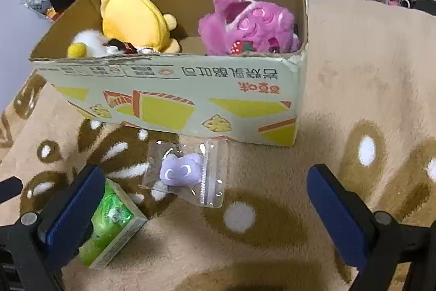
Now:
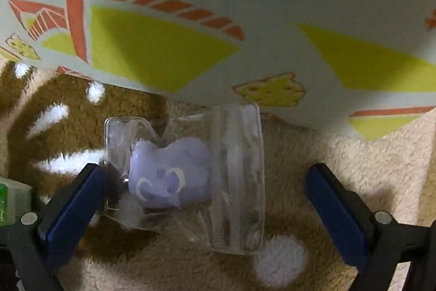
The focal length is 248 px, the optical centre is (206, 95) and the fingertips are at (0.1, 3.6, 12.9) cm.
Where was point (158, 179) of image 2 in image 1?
[177, 169]
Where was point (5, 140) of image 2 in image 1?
[85, 164]
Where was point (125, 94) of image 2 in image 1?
[158, 134]
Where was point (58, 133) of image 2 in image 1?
[122, 157]
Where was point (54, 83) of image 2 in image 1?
[118, 131]
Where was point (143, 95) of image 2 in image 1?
[167, 134]
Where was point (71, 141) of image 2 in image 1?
[129, 160]
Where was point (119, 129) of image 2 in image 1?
[155, 151]
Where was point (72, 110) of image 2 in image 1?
[130, 144]
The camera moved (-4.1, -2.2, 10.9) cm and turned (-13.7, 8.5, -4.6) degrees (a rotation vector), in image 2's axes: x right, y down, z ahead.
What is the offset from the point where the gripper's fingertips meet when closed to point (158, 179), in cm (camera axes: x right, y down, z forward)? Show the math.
Same point in image 1: (177, 169)
Lens distortion: small
With the camera's turn undone = (177, 169) rotated by (13.7, -8.5, 4.6) degrees = (137, 105)
Disparity in y = 105 − 179 = -74 px
Pixels from centre = 105 − 95 = 10 px
Depth = (focal length × move down − pixels from centre × move ahead) ÷ disparity = (248 × (-2.2) − 10 × 10.9) ÷ (-74) = (-545.6 − 109) ÷ (-74) = -654.6 ÷ (-74) = 8.8 cm
Right of the camera ≈ -1.8 cm
Down from the camera ≈ 3.2 cm
Offset = (right, down, depth) − fingertips = (-1.8, 3.2, 8.8) − (0.1, 3.6, 12.9) = (-1.9, -0.4, -4.1) cm
Between the fingers? maybe
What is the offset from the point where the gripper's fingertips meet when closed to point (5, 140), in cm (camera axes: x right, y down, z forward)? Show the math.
Same point in image 1: (85, 164)
Lens distortion: significant, but it mostly cancels in the depth
With the camera's turn undone = (85, 164) rotated by (13.7, -8.5, 4.6) degrees = (37, 94)
Disparity in y = 94 − 140 = -46 px
Pixels from centre = 94 − 95 = -1 px
Depth = (focal length × move down − pixels from centre × move ahead) ÷ disparity = (248 × (-2.2) − (-1) × 10.9) ÷ (-46) = (-545.6 − (-10.9)) ÷ (-46) = -534.7 ÷ (-46) = 11.6 cm
Right of the camera ≈ -12.7 cm
Down from the camera ≈ 2.8 cm
Offset = (right, down, depth) − fingertips = (-12.7, 2.8, 11.6) − (0.1, 3.6, 12.9) = (-12.8, -0.8, -1.3) cm
Between the fingers? no
